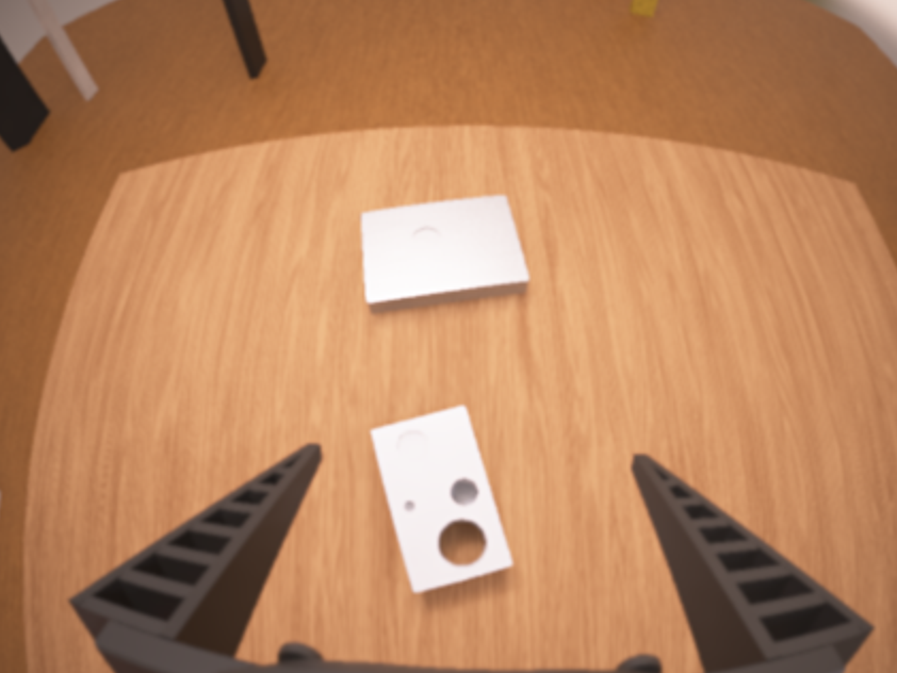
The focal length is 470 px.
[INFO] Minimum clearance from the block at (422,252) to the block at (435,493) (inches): 4.2 in
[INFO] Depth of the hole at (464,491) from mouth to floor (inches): 1.0 in
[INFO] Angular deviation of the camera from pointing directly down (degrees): 26 degrees
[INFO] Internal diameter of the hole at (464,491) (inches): 0.8 in
